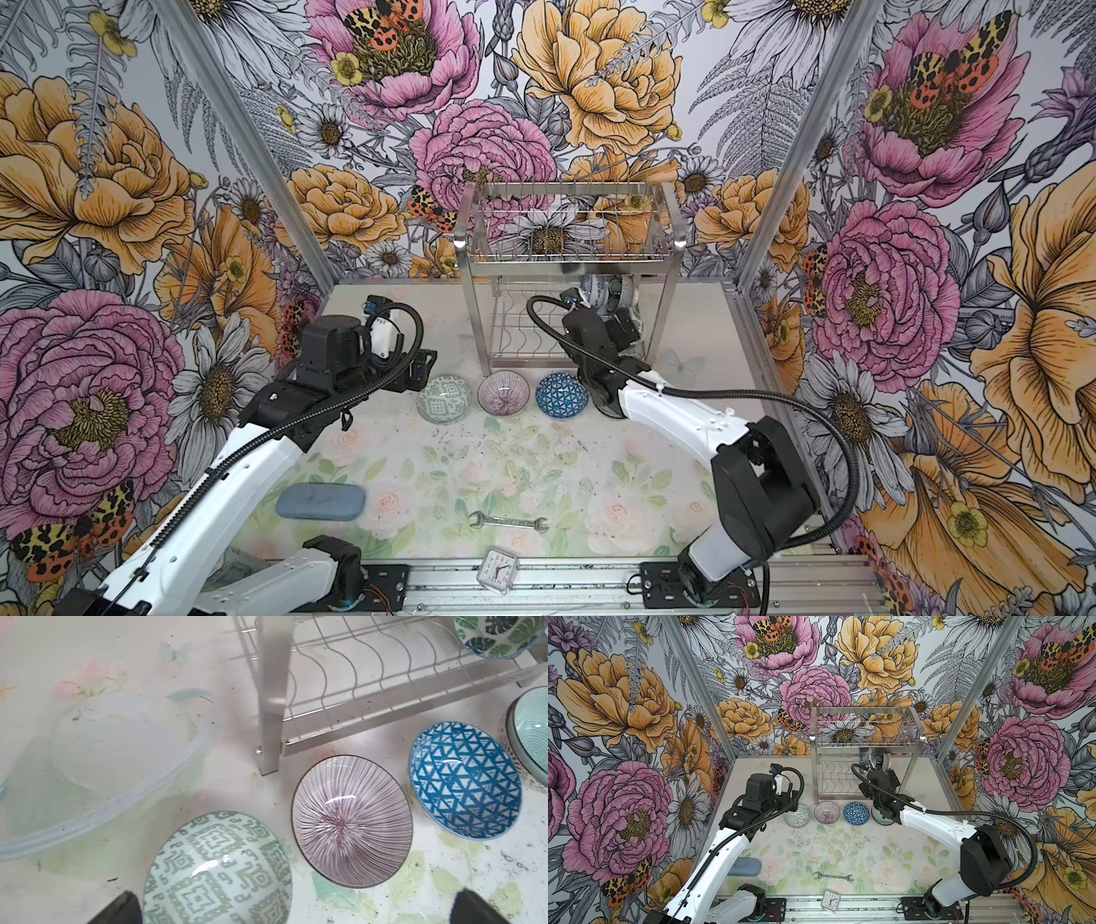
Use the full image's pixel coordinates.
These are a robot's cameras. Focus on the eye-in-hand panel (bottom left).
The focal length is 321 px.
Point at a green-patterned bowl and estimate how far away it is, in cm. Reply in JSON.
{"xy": [216, 898], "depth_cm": 30.0}
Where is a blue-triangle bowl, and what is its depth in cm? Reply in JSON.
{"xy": [466, 779], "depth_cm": 36.6}
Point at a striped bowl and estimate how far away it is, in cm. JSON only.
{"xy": [352, 820], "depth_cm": 33.7}
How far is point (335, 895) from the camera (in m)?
0.318
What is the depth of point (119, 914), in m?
0.082
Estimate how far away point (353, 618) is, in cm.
47.4
